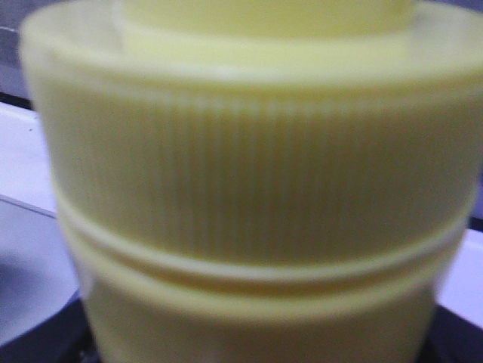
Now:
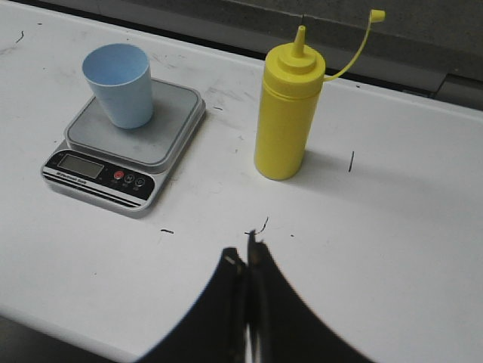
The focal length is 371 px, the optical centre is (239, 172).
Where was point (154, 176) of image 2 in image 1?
out of view
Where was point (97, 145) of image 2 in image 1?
out of view
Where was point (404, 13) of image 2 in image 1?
out of view
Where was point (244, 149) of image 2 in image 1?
out of view
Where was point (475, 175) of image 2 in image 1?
out of view
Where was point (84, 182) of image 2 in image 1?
out of view
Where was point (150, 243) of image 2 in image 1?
out of view
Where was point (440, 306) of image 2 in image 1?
out of view
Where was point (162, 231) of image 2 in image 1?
out of view
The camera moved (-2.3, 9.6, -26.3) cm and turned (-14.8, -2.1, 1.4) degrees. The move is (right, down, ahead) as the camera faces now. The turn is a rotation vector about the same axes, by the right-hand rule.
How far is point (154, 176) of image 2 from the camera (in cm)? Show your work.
In image 1: out of view, so can't triangulate
Depth by eye ≈ 45.8 cm
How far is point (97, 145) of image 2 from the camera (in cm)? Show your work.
In image 1: out of view, so can't triangulate
Depth by eye ≈ 46.4 cm
